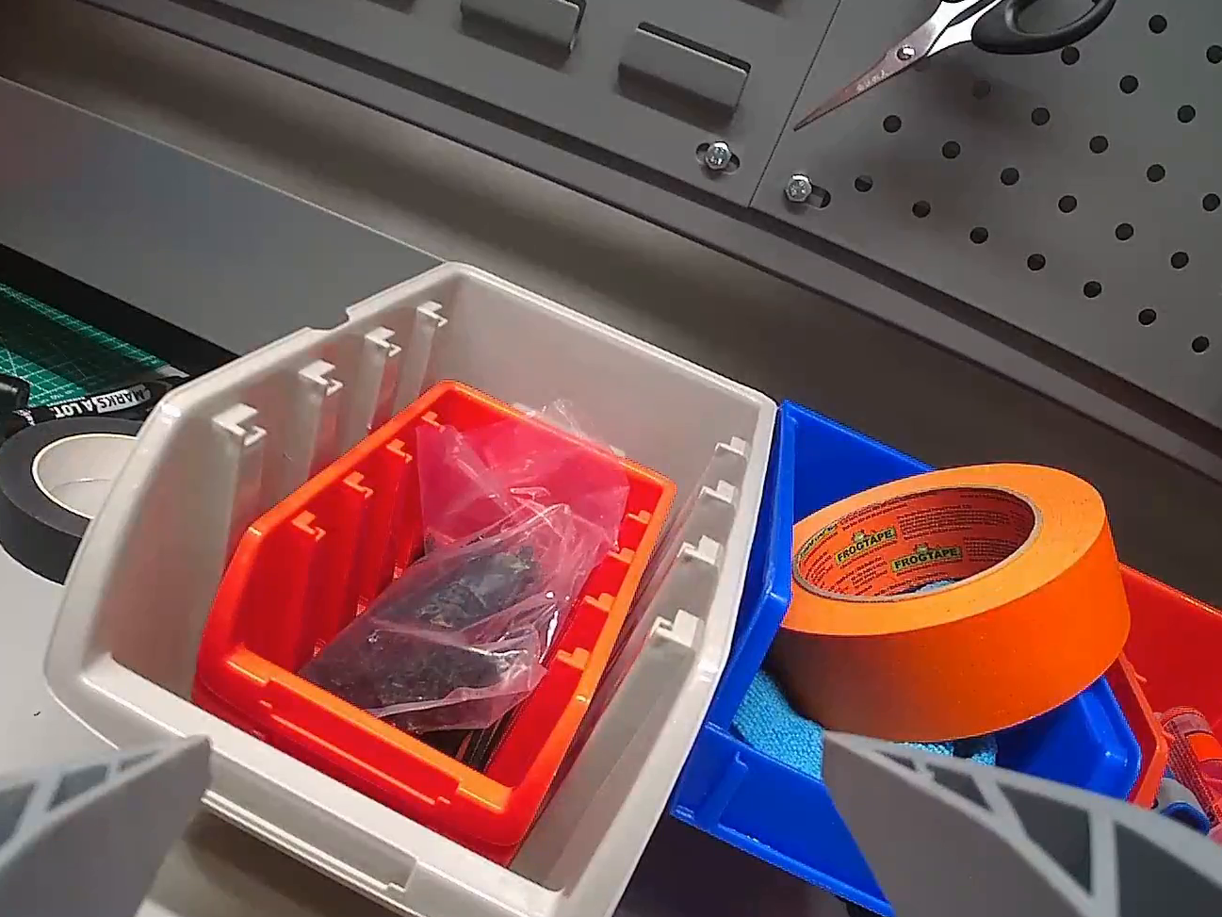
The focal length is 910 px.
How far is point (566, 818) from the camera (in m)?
0.236
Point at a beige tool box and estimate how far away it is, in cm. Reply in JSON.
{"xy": [372, 847], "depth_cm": 21.1}
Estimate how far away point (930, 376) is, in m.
0.389
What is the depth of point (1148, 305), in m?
0.343
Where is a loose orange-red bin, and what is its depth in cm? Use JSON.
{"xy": [360, 734], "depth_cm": 24.2}
